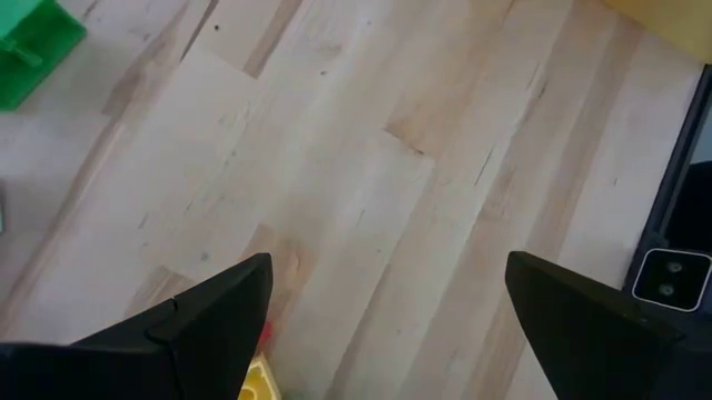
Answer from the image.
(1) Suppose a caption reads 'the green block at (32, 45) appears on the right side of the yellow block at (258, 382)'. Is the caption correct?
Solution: no
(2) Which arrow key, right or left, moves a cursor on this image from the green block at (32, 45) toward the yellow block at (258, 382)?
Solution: right
